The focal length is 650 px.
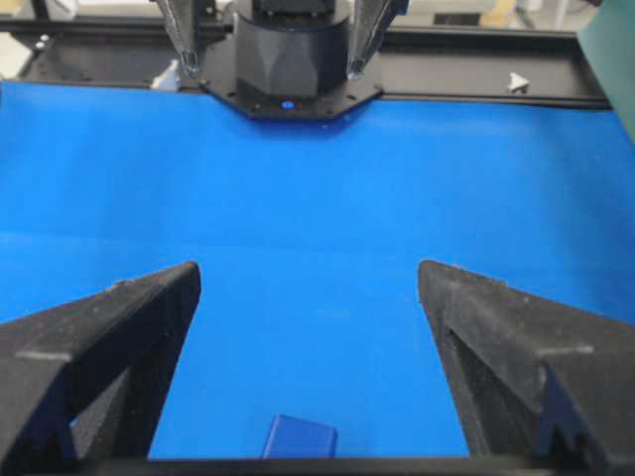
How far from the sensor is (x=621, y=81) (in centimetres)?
70.7

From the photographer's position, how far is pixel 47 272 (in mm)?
501

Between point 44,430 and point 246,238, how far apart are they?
1.529 feet

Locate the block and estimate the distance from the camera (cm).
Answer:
[300,435], 37.3 cm

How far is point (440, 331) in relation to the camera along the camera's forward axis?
0.458 ft

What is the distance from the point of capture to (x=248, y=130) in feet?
2.15

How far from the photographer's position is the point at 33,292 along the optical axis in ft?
1.59

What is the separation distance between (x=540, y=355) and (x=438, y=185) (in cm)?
53.2

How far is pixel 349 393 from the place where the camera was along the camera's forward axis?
45.0 cm

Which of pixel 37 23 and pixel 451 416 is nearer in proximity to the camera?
pixel 451 416

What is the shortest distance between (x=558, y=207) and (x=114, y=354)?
554mm

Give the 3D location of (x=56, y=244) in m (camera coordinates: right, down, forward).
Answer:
(-0.209, -0.001, 0.524)

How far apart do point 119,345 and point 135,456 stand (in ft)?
0.08

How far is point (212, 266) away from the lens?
1.720 feet

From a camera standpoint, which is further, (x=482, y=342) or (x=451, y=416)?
(x=451, y=416)

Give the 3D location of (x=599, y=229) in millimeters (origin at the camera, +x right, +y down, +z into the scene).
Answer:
(258, -14, 579)

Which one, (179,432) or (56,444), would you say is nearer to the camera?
(56,444)

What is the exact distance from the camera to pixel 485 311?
0.11m
